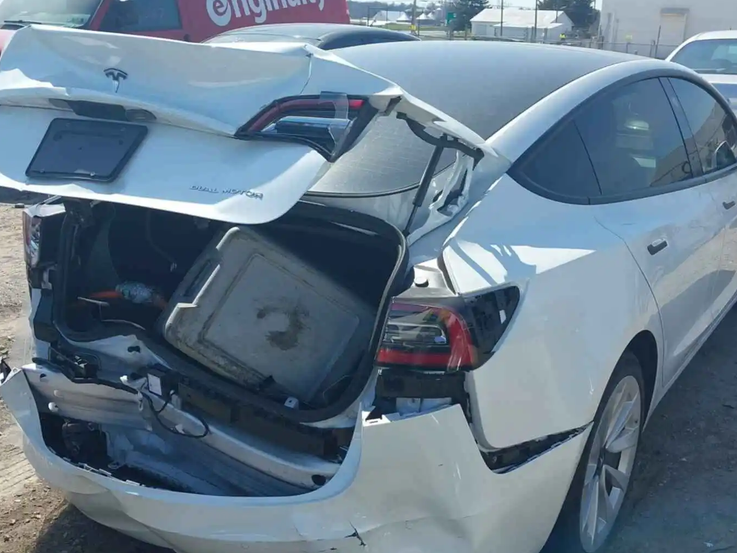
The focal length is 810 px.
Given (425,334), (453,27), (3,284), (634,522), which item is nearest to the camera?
(425,334)

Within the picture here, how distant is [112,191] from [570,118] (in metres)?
1.60

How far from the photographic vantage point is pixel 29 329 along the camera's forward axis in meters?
2.81

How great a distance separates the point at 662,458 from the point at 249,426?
2.13 metres

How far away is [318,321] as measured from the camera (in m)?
2.45

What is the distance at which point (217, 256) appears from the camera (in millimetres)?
2399

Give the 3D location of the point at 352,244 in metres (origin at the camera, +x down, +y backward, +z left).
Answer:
(-0.10, -2.59, 0.05)

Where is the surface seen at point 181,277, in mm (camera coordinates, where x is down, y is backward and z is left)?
(2, -2849, 661)

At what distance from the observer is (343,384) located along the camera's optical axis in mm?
2326

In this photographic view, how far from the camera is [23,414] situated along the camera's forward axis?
262cm

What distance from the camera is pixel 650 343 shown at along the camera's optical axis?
2964mm

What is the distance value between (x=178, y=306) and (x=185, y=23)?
8282mm

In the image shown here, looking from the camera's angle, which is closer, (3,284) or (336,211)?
(336,211)

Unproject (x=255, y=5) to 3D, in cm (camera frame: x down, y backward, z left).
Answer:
(-362, -1079, 151)

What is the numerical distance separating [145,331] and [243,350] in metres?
0.35

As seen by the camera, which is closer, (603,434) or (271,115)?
(271,115)

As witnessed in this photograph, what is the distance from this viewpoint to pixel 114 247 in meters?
2.92

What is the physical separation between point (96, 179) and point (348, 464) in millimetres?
1020

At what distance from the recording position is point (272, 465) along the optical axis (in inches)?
87.3

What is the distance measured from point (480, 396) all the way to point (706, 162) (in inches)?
91.5

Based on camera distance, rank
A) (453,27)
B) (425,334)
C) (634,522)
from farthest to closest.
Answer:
(453,27) → (634,522) → (425,334)

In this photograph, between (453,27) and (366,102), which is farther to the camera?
(453,27)

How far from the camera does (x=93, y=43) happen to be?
237 centimetres
